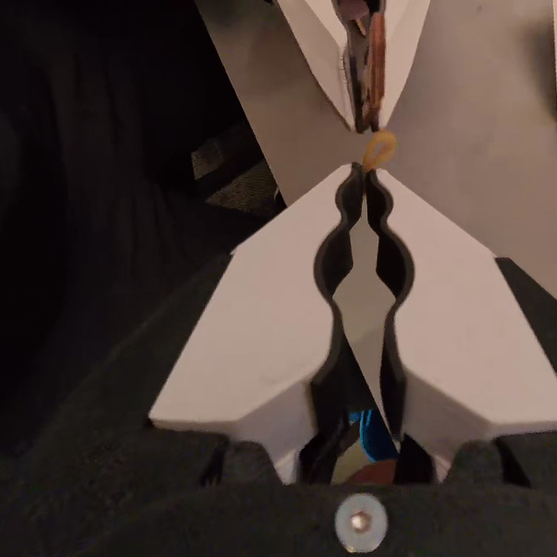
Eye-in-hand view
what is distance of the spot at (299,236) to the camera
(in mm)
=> 101 millimetres
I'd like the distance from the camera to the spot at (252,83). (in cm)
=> 27.9 centimetres
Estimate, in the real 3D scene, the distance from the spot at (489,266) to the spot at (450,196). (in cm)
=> 17.0 centimetres
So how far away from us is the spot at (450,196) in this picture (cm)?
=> 24.0 centimetres
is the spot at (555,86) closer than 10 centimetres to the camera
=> no
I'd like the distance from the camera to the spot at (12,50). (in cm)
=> 31.2 centimetres
